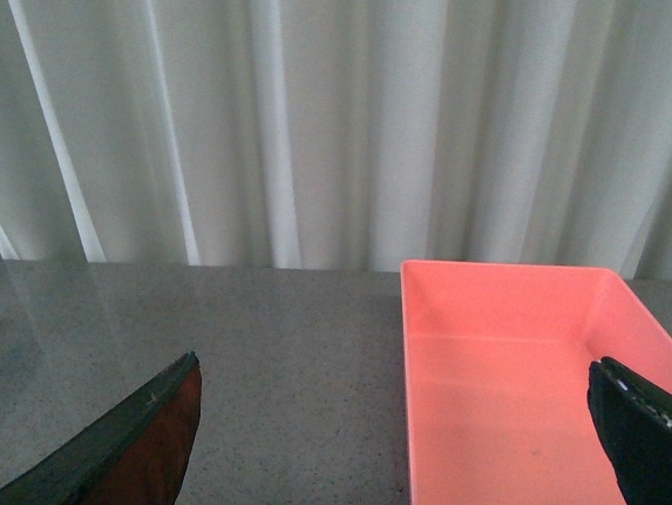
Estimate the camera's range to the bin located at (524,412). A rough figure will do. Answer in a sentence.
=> From the viewpoint of this photo, the bin located at (524,412) is 46 cm away.
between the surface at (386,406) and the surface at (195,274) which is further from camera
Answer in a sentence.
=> Comparing how far the surface at (386,406) and the surface at (195,274) are from the camera, the farther is the surface at (195,274).
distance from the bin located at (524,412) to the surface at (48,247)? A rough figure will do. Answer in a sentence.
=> The straight-line distance between the bin located at (524,412) and the surface at (48,247) is 76 cm.
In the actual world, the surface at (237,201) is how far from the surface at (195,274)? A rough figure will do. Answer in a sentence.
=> The distance from the surface at (237,201) to the surface at (195,274) is 13 cm.
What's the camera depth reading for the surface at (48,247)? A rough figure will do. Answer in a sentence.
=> The surface at (48,247) appears at a camera distance of 78 cm.
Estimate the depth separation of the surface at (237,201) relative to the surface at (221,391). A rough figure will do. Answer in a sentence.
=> The surface at (237,201) is more remote from the camera than the surface at (221,391) by 23 cm.
